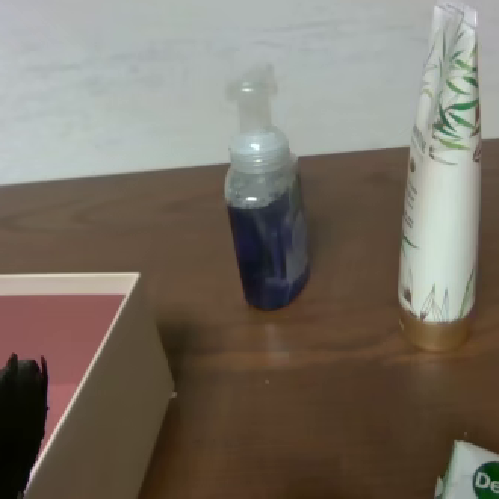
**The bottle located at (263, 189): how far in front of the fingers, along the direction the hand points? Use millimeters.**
235 mm.

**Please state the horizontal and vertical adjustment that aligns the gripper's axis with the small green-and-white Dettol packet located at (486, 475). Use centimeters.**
8.9 cm to the right, then 12.0 cm down.

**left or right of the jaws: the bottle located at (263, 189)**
Left.

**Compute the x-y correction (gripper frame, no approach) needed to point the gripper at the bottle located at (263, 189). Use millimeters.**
15 mm to the left, then 43 mm down.

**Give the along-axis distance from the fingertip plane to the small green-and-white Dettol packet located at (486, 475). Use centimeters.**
7.9 cm.

